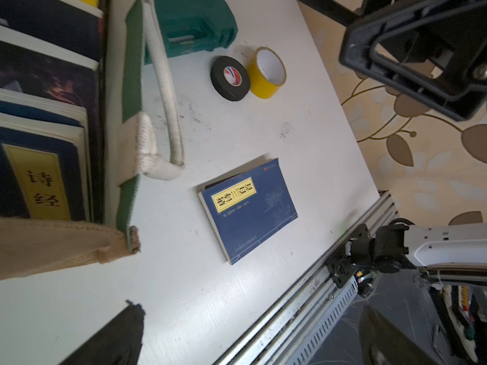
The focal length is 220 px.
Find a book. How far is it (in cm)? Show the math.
Position in the image: (248, 206)
Opposite edges: (237, 174), (264, 241)
Apparent span = √((264 - 237)² + (241 - 174)²) = 72 px
Actual span ≈ 12.6 cm
Depth = focal length · actual span / apparent span = 220 · 12.6 / 72 = 38.5 cm
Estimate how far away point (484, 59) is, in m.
0.105
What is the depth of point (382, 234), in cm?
47.5
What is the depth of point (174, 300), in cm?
32.7
